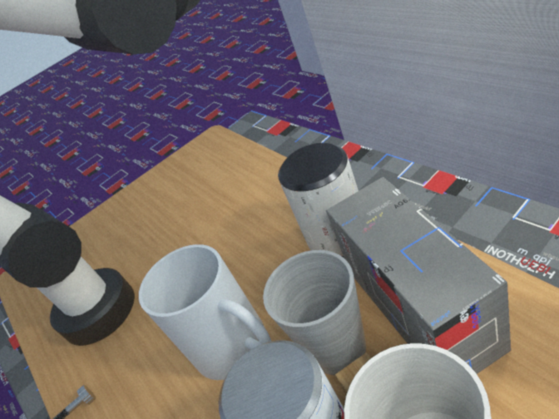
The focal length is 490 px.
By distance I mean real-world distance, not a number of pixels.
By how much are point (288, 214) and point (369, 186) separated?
17.9cm

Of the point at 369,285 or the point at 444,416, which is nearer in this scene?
the point at 444,416

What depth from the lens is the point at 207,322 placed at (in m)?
0.423

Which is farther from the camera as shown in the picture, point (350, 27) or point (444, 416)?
point (350, 27)

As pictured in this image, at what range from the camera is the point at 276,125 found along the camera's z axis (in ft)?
2.595

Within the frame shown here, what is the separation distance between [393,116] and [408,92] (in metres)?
0.076

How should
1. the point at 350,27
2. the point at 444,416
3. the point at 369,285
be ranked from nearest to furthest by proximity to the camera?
the point at 444,416
the point at 369,285
the point at 350,27

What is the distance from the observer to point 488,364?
1.292ft

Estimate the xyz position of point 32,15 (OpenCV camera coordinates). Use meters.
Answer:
(-0.175, -0.138, 0.359)

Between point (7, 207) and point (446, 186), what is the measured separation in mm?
462

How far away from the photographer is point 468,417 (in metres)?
0.354

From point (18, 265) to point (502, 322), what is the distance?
43.7 centimetres

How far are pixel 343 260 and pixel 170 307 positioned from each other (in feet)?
0.603

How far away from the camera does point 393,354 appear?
32.6 centimetres

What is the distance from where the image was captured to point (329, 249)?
20.75 inches

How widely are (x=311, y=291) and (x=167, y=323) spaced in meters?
0.128

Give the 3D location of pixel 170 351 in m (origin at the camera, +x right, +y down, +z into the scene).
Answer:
(-0.114, 0.150, 0.526)

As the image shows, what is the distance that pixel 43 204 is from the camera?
2.660 meters

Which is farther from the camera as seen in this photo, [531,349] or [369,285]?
[369,285]

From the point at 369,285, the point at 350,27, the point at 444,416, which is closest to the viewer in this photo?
the point at 444,416

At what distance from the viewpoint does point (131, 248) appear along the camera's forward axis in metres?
0.682

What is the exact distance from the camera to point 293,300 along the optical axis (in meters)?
0.439

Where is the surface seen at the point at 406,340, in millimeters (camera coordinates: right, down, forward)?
(114, 117, 432)
